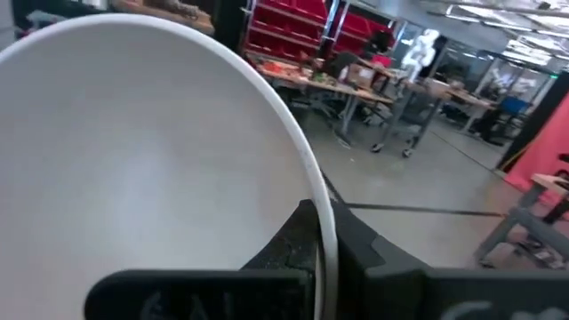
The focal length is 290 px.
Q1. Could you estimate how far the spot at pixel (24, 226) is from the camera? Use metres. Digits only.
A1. 0.13

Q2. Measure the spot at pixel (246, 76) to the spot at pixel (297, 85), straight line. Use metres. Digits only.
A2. 3.01

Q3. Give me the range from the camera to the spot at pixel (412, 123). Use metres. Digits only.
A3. 3.79

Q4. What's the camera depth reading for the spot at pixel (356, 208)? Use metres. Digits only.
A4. 2.54

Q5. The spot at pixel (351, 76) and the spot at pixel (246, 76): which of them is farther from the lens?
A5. spot at pixel (351, 76)

